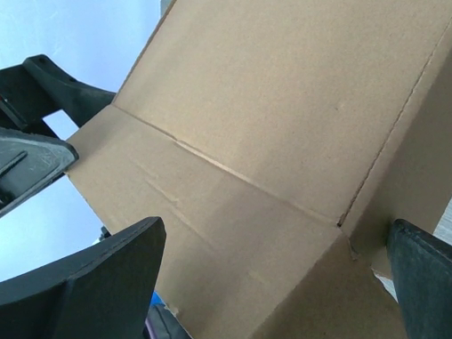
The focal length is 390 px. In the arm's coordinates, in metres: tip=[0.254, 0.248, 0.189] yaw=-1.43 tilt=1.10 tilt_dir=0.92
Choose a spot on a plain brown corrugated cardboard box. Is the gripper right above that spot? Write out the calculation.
Plain brown corrugated cardboard box: at (288, 132)
Spot straight below the gripper: (272, 225)
Offset right in the image ≈ -0.012 m, after correcting for the viewing angle (in raw pixels, the point is right of the landing spot)
Offset up in the image ≈ 0.034 m
Image right, in the arm's axes = (cos(yaw), sin(yaw)) = (cos(-1.43), sin(-1.43)) = (0.140, -0.990)
Image up, in the arm's axes = (-sin(yaw), cos(yaw)) = (0.990, 0.140)
Move = offset right × image right + offset up × image up = -0.012 × (0.140, -0.990) + 0.034 × (0.990, 0.140) = (0.032, 0.017) m
New position = tip + move = (0.254, 0.248) + (0.032, 0.017) = (0.286, 0.265) m
Length of the move = √(0.032² + 0.017²) = 0.036 m
Lined up (within 0.02 m)? 0.036 ≥ 0.02, so no
